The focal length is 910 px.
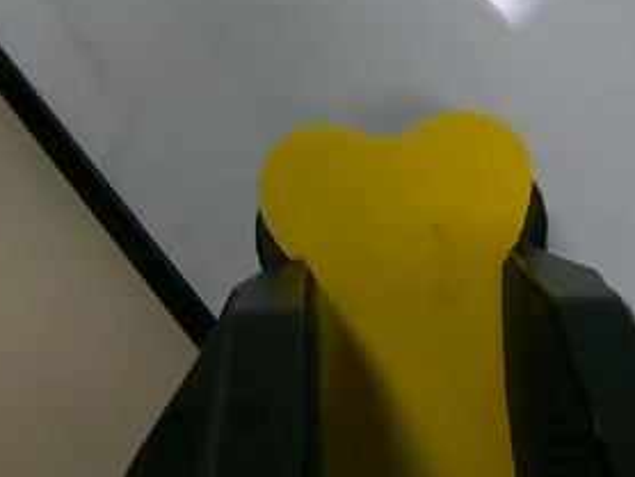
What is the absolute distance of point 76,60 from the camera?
0.130 metres

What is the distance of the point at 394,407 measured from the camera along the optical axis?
0.094 metres

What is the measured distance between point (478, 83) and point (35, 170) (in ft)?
0.209

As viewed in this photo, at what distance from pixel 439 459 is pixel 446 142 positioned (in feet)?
0.114

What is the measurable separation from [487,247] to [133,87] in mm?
58

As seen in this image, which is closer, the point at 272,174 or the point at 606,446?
the point at 606,446

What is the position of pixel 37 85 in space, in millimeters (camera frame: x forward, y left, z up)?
(132, 41, 23)

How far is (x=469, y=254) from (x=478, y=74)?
0.031 m

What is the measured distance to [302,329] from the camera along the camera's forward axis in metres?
0.078

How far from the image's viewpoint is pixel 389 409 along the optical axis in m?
0.094

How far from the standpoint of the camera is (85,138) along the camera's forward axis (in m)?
0.129

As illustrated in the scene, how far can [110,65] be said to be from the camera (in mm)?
128

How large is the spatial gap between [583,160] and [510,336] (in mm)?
32

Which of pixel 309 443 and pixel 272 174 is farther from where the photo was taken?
pixel 272 174

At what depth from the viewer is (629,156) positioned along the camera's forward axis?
0.371 feet

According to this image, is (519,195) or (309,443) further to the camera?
(519,195)

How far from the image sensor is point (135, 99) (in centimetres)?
12.7

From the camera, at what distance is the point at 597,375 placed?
7.2cm

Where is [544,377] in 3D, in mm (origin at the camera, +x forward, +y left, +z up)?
(80, -20, -12)

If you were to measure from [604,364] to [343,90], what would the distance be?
0.195ft

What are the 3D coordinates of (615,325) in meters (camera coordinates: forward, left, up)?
(0.077, -0.025, -0.007)
